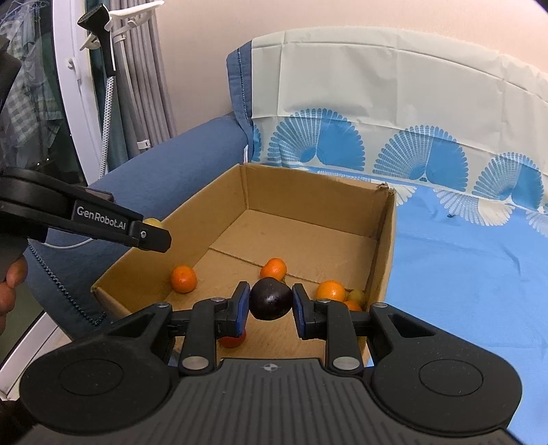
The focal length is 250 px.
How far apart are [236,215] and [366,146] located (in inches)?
15.14

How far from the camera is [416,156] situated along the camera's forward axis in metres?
0.571

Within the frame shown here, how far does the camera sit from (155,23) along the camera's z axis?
2.407ft

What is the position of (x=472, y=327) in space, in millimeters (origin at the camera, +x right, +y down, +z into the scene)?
(303, 149, 275)

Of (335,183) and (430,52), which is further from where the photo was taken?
(430,52)

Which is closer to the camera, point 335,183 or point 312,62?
point 335,183

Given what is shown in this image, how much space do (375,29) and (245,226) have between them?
0.604m

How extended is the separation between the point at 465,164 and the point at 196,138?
702 mm

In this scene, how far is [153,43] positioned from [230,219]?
2.956 feet

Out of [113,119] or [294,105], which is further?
[113,119]

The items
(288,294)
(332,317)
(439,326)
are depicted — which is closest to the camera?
(332,317)

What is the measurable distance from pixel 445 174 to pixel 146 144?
0.935 m

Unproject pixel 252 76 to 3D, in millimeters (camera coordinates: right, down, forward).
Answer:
(-54, -432, 636)

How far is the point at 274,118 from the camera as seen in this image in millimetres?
645

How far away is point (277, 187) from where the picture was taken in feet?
1.527

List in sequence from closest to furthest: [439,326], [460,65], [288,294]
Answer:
[288,294]
[439,326]
[460,65]

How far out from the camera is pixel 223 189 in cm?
44.1

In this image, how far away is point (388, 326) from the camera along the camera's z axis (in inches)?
2.88

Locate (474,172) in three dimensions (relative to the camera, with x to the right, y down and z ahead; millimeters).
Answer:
(545, -151, 518)

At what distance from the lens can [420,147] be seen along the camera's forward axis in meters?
0.557

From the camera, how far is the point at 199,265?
15.89 inches

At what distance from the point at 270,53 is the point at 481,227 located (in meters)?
0.695

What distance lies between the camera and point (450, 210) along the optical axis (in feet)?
1.650
